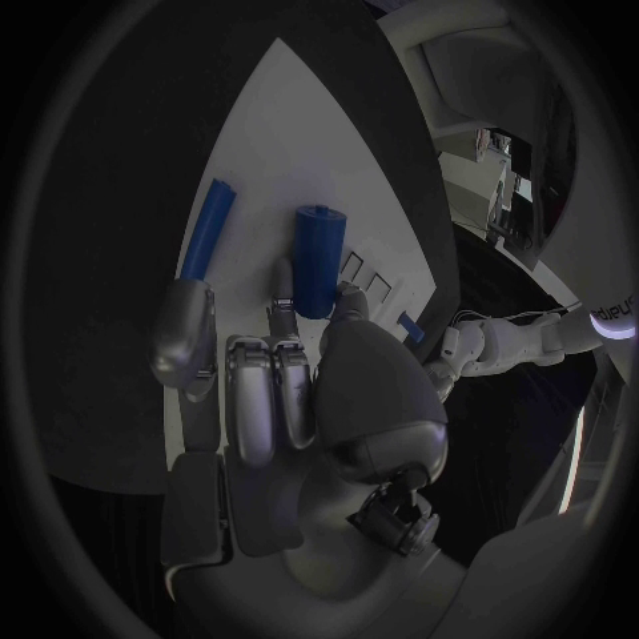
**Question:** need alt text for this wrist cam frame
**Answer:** A robotic hand reaches over blue cylindrical parts on a pale surface, seen through a fisheye lens.

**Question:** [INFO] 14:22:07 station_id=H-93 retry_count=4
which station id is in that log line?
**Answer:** The station id is H-93.

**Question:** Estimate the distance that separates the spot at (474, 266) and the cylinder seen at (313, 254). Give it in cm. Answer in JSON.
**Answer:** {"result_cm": 139.8}

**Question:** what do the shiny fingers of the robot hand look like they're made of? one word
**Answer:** Metal

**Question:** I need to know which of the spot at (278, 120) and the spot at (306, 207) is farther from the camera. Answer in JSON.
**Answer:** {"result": "spot at (306, 207)"}

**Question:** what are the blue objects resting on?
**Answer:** a white board

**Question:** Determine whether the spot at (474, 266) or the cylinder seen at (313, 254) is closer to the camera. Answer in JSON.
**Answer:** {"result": "cylinder seen at (313, 254)"}

